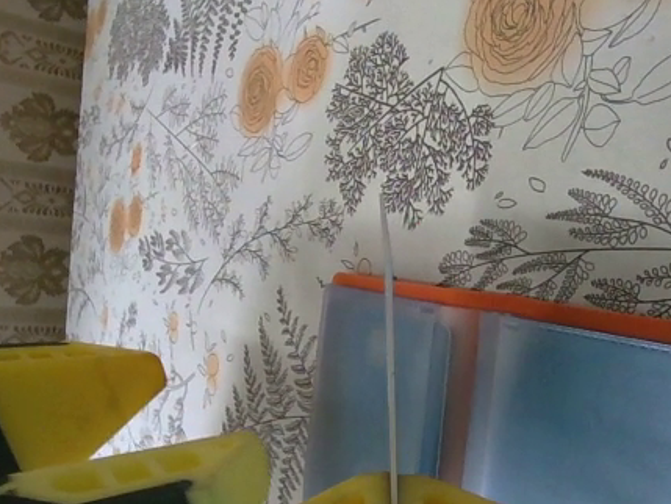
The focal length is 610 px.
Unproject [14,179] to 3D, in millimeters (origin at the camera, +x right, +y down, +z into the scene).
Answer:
(-309, -70, 619)

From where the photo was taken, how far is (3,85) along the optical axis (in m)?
0.617

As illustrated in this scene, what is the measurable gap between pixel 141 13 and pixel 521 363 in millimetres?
402

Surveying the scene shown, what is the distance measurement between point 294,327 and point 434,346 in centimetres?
9.1

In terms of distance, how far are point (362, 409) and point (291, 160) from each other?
11.2 cm

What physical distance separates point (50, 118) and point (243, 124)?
43.0 centimetres

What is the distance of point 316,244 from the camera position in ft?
0.750

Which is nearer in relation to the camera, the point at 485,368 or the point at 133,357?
the point at 485,368

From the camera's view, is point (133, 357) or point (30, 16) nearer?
point (133, 357)

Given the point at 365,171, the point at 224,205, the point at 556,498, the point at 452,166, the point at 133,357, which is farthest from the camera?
the point at 224,205

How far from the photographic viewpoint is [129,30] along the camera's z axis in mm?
465

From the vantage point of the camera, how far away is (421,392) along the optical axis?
0.516 ft

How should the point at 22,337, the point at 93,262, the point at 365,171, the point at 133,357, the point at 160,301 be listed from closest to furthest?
the point at 365,171 < the point at 133,357 < the point at 160,301 < the point at 93,262 < the point at 22,337

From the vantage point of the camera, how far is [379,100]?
20.4 cm

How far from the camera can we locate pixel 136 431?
0.385 m

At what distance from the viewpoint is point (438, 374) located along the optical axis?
154 mm

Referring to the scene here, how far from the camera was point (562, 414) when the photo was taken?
0.124m

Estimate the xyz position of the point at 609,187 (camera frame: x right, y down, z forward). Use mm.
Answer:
(61, -14, 131)

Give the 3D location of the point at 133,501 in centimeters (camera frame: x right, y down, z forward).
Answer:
(-4.3, 5.3, 13.1)

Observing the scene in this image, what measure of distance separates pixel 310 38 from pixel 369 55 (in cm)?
4.4

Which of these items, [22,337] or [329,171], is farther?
[22,337]

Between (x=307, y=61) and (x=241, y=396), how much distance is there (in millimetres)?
144

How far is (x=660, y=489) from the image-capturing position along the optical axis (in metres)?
0.106
